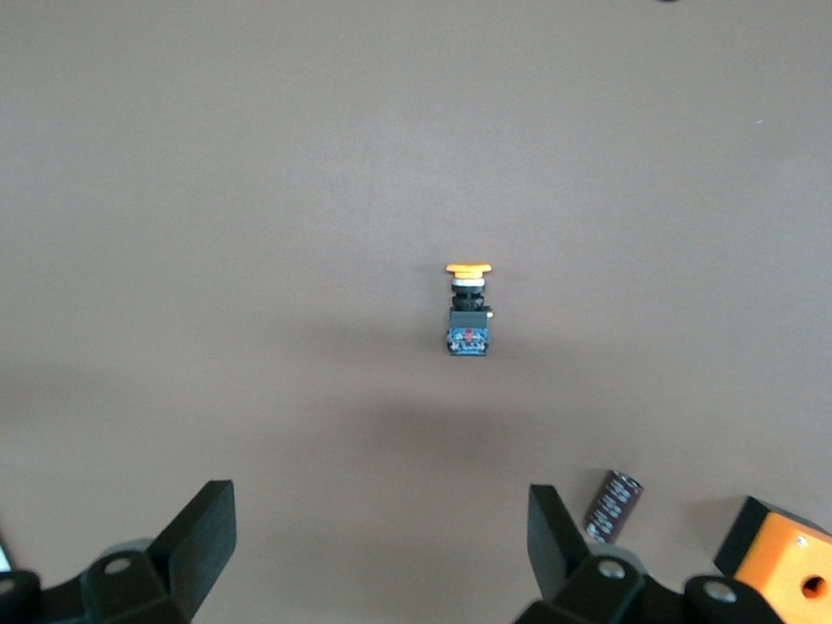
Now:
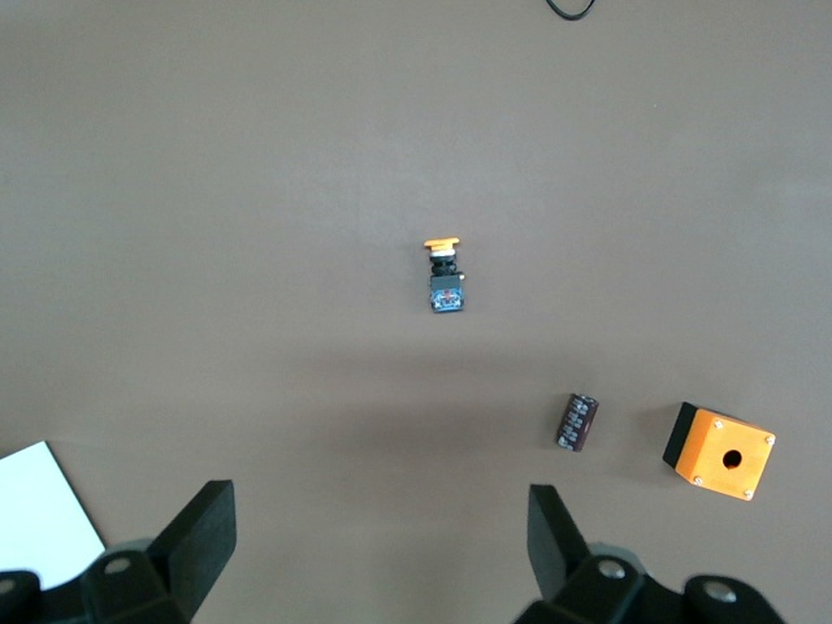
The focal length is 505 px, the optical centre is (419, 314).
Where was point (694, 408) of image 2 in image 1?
[765, 509]
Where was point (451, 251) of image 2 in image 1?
[480, 281]
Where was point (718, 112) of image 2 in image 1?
out of view
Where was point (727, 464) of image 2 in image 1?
[806, 592]
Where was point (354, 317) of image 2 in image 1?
[350, 348]
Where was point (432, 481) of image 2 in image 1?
[425, 557]
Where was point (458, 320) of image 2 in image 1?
[479, 366]
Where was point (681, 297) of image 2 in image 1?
[762, 366]
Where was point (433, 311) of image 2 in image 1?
[449, 352]
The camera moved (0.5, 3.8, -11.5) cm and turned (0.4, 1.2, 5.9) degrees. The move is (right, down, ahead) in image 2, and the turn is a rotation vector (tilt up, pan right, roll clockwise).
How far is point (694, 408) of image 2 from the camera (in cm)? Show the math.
In image 1: (765, 509)
Lens distortion: small
Without the rotation = (765, 509) rotated by (-0.4, -1.2, -5.9) degrees = (769, 475)
Parallax in x = 769 - 694 = 75 px
Pixels from centre = 769 - 419 = 350 px
Depth = (focal length · move right - pixels from centre · move ahead) / parallax = (505 · 0.5 - 350 · (-11.5)) / 75 = (252.5 - (-4025)) / 75 = 4277.5 / 75 = 57.0 cm
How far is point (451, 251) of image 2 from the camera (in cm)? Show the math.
In image 1: (480, 281)
Lens distortion: small
Without the rotation = (480, 281) rotated by (-0.4, -1.2, -5.9) degrees = (466, 279)
Parallax in y = 279 - 251 = 28 px
Pixels from centre = 279 - 314 = -35 px
Depth = (focal length · move down - pixels from centre · move ahead) / parallax = (505 · 3.8 - (-35) · (-11.5)) / 28 = (1919 - 402.5) / 28 = 1516.5 / 28 = 54.2 cm
